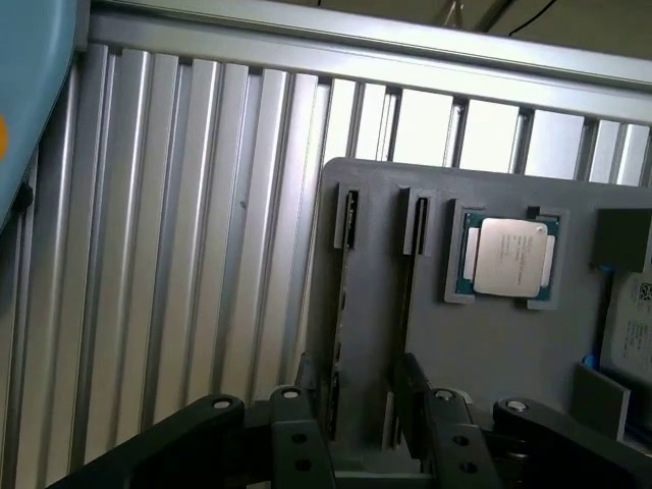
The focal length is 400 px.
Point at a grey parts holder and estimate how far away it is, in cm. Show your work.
Location: (388, 228)
Edge pixels: (310, 301), (598, 328)
Apparent size = √((598 - 310)² + (328 - 301)²) = 289 px
Physical size ≈ 17.2 cm
Depth = focal length · physical size / apparent size = 400 · 17.2 / 289 = 23.8 cm
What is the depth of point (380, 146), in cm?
23.6
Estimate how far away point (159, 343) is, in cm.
24.3
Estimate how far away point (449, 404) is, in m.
0.101
